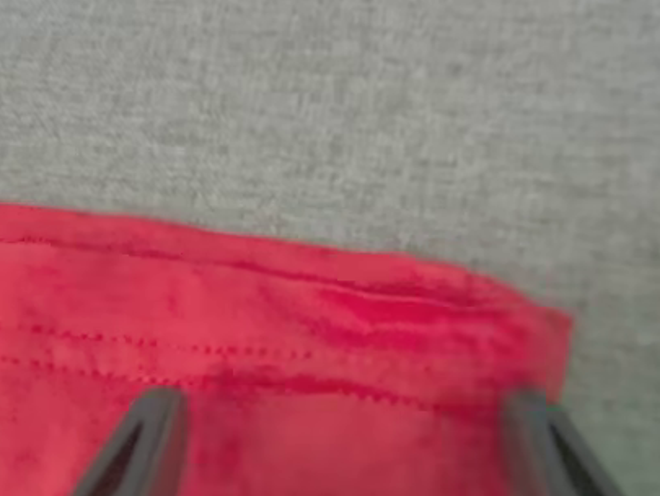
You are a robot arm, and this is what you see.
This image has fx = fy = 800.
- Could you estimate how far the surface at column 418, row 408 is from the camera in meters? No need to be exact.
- Approximately 0.12 m
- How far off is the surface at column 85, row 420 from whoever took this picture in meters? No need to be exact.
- Approximately 0.12 m
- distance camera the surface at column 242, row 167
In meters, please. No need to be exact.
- Approximately 0.14 m
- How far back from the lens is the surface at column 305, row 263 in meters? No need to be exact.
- Approximately 0.13 m
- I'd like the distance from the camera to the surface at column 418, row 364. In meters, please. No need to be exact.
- Approximately 0.12 m
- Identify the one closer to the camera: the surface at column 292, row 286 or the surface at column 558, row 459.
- The surface at column 558, row 459
